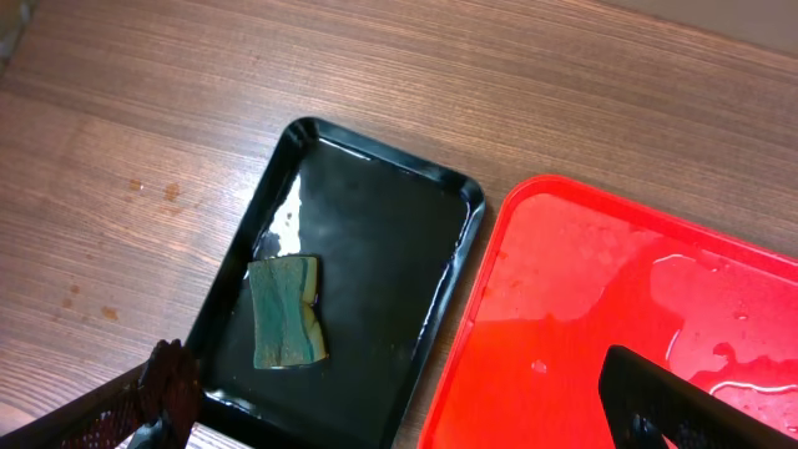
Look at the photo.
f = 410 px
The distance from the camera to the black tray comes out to 0.376 m.
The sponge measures 0.053 m across.
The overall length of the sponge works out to 0.097 m.
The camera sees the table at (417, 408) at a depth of 0.351 m.
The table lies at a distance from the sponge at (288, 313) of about 0.139 m.
